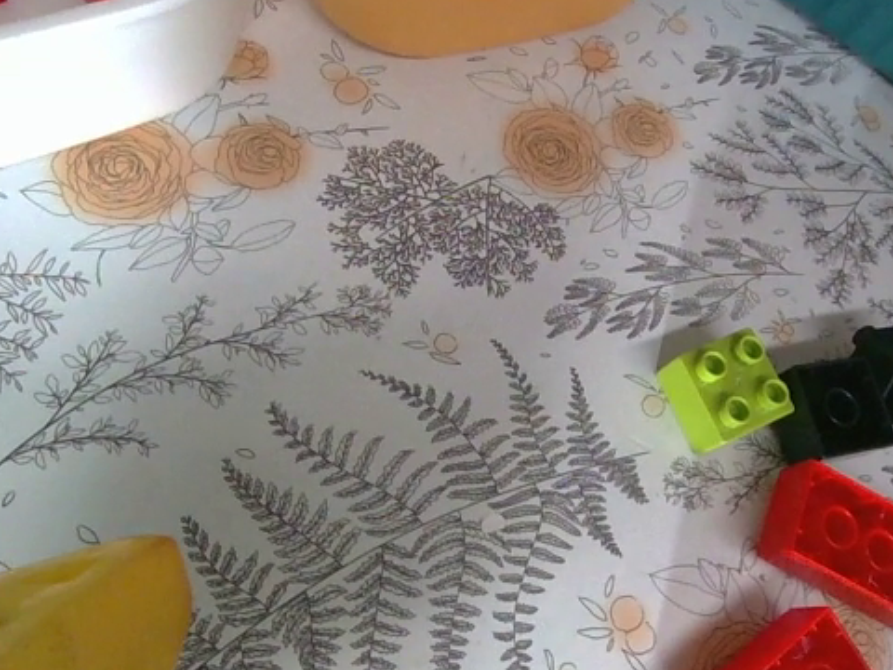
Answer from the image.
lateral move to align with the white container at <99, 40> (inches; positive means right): -4.4
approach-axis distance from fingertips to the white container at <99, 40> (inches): 4.8
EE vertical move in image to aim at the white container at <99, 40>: up
